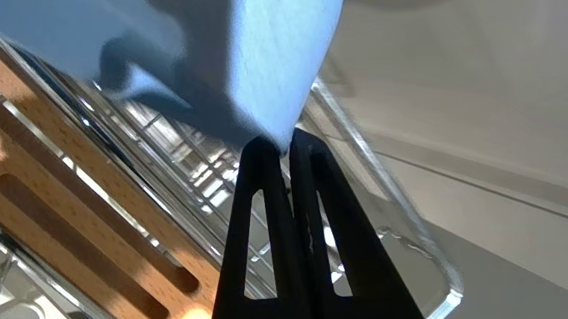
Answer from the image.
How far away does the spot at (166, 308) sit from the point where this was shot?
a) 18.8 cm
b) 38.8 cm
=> a
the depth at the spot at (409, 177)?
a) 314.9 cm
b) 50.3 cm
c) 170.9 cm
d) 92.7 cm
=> b
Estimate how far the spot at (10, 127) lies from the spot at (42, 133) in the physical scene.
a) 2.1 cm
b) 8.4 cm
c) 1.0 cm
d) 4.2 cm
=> c
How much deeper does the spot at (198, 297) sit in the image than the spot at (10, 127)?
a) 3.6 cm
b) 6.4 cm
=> a
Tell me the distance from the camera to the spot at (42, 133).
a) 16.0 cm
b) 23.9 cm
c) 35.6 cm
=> a
